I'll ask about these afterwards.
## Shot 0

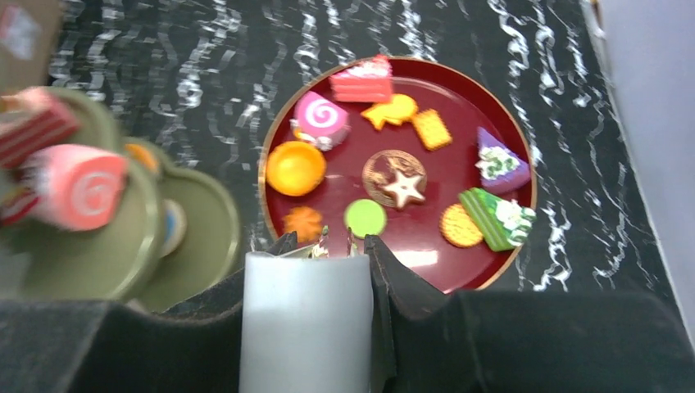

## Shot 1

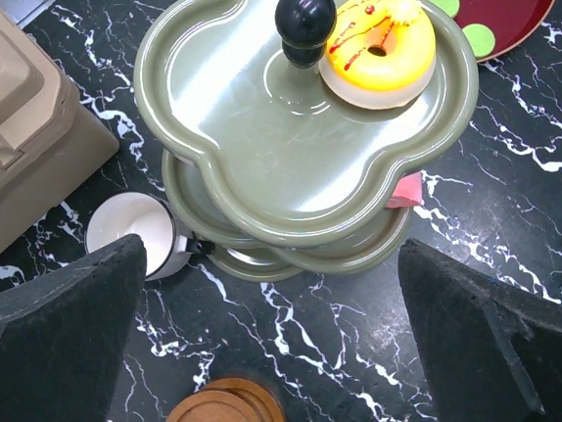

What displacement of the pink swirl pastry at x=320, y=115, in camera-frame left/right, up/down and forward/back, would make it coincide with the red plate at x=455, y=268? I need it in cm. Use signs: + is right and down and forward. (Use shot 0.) [+14.7, +16.9, -2.0]
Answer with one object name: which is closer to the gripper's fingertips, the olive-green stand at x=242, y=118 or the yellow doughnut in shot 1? olive-green stand
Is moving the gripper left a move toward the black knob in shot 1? No
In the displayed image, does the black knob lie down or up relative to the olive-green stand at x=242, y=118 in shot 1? up
